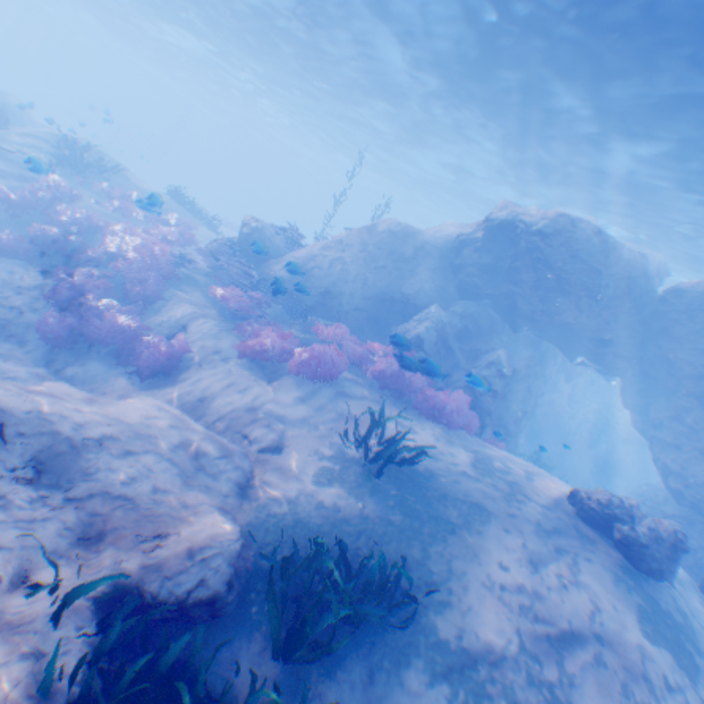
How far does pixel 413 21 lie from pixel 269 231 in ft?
29.7

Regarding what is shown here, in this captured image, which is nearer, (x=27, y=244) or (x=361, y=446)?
(x=361, y=446)

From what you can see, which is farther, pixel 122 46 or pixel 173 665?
pixel 122 46

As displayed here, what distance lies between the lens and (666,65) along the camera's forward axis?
12.8 meters

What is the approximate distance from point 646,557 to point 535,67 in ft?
47.4

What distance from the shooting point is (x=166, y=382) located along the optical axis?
36.6 feet

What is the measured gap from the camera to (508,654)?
699cm

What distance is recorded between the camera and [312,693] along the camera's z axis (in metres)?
5.76

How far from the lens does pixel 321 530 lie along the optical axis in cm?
776

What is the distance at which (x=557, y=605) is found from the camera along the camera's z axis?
7.88m

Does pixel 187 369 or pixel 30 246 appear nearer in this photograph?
pixel 187 369

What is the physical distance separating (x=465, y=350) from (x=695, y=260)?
19305 mm

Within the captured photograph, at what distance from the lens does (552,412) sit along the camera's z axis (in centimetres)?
2504

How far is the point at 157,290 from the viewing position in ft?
46.4

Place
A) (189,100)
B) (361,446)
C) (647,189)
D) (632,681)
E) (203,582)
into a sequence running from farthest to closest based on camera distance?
1. (189,100)
2. (647,189)
3. (361,446)
4. (632,681)
5. (203,582)

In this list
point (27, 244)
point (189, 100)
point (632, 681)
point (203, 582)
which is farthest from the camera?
point (189, 100)

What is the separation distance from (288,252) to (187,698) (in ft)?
50.7

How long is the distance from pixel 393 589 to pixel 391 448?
2.45m

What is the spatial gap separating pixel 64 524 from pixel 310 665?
10.4 feet

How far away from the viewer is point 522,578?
8.02 meters

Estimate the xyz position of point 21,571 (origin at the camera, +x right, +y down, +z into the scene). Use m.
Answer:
(-3.36, 2.19, 5.30)

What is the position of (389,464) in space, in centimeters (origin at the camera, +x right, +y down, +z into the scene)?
(66, 195, 951)

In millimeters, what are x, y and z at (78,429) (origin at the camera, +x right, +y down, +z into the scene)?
(-3681, 995, 6805)
